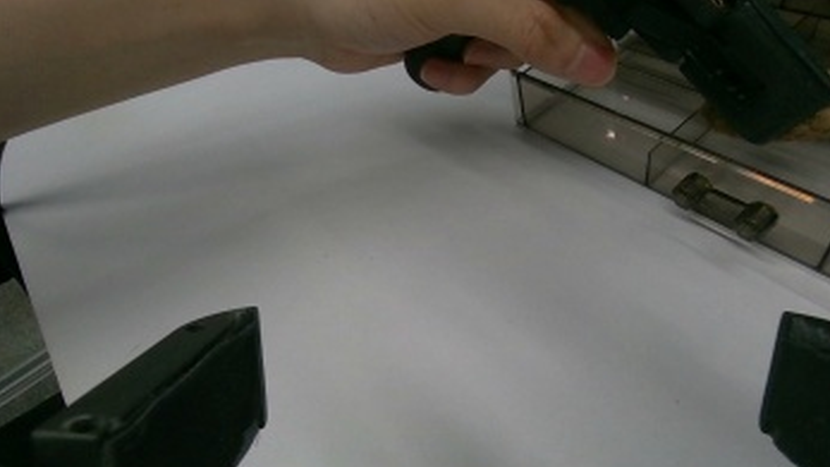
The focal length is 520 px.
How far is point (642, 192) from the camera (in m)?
0.217
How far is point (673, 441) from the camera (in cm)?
15.3
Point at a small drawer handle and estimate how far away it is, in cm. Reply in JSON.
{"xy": [745, 219], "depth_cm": 17.7}
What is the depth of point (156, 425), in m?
0.061
